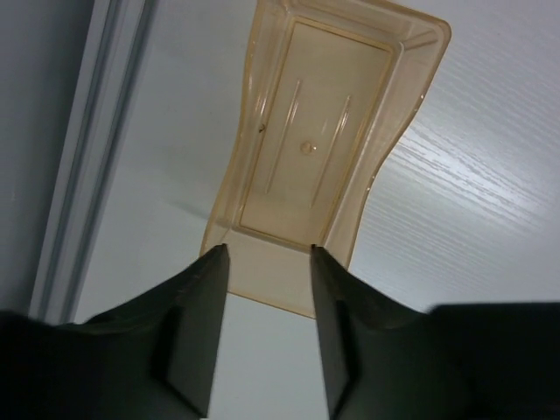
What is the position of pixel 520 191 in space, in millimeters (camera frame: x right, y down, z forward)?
(154, -13, 220)

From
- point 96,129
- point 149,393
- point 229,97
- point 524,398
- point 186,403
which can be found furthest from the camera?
point 96,129

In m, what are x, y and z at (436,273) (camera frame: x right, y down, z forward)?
(0.111, 0.046, 0.248)

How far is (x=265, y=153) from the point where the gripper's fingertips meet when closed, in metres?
0.10

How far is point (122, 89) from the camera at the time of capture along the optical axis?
0.23 meters

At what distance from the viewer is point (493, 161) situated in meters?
0.21

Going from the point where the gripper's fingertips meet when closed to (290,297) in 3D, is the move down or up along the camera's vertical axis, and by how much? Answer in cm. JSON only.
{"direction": "down", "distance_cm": 4.9}

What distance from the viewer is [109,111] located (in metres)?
0.24

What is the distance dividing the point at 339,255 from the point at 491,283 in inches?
4.39

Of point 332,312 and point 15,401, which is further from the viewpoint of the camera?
point 332,312

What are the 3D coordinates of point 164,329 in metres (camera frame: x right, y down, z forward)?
(-0.025, 0.025, 0.071)

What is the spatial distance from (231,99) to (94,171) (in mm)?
122

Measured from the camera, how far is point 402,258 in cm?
24.6

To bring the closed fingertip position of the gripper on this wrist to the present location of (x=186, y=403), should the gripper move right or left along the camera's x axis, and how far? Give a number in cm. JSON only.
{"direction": "left", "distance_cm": 1.8}

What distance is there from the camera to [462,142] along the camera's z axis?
214 millimetres

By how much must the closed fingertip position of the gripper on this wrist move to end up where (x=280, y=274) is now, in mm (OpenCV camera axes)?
(5, 30, 112)

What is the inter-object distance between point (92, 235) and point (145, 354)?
24.7cm

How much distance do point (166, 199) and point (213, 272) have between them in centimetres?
14.6

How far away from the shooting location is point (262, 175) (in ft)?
0.77

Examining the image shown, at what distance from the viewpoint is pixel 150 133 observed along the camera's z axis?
23.5 centimetres

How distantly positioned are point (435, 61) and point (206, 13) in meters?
0.14

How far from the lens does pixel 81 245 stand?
27.8 centimetres

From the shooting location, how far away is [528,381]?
0.098ft

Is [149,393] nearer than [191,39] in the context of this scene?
Yes

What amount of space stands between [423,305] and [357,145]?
0.13 meters

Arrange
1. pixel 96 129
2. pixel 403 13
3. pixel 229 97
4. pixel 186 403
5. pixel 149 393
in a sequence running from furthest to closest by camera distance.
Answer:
pixel 96 129 → pixel 229 97 → pixel 403 13 → pixel 186 403 → pixel 149 393

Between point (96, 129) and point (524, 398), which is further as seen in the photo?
point (96, 129)
